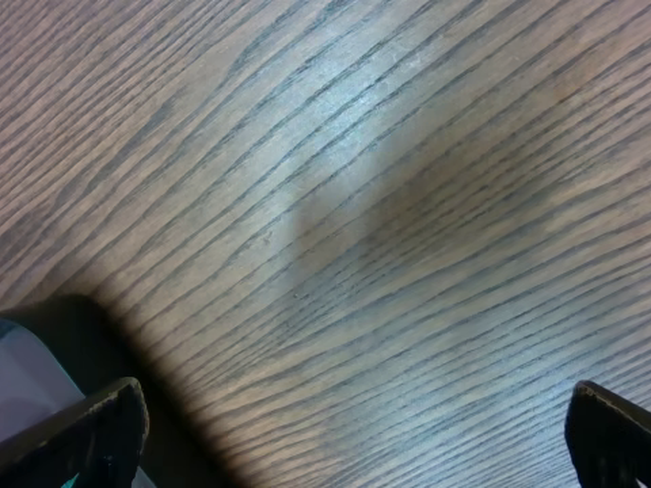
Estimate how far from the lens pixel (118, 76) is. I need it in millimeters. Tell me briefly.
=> Measured from the camera, pixel (118, 76) is 192 mm away.
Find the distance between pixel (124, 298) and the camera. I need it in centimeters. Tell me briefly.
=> Pixel (124, 298) sits 21.9 cm from the camera.
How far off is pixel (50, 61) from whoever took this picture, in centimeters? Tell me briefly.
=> The distance between the lens and pixel (50, 61) is 19.5 cm.
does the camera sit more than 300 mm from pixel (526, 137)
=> no
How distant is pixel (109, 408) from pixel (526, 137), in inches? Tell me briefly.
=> The estimated distance from pixel (109, 408) to pixel (526, 137) is 6.5 in.
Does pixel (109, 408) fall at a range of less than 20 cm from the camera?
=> yes
